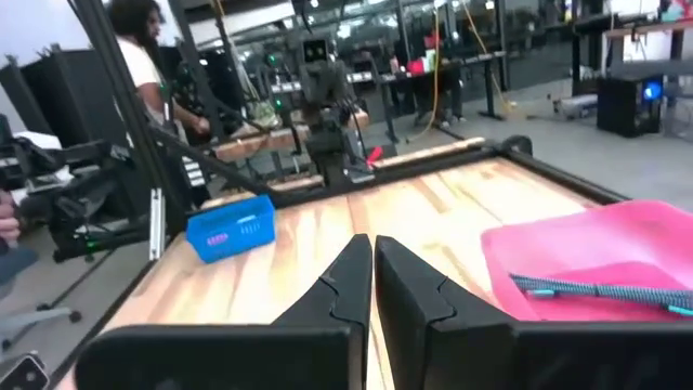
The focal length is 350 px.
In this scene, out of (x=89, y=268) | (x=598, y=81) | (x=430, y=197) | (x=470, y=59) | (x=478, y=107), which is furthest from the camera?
(x=478, y=107)

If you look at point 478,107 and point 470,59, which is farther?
point 478,107

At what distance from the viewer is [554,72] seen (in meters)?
4.868

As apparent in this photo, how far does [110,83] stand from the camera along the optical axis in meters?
0.660

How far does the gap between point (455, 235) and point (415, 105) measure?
4483 mm

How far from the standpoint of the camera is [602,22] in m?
3.417

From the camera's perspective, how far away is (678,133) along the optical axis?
279.8 cm

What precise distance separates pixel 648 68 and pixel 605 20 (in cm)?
80.2

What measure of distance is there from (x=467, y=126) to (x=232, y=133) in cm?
339.6

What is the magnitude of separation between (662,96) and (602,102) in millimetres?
421

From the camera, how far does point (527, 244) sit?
38.1 centimetres

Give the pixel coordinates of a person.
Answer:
[142,54]

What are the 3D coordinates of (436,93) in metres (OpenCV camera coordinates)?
(1.187, -1.274, 4.550)

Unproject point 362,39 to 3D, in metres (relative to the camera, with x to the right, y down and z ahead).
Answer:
(0.207, -1.863, 4.286)

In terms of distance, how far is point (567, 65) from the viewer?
15.888 feet

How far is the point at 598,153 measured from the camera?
2832 mm

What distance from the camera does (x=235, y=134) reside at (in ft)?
6.431

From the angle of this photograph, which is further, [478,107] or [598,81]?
[478,107]
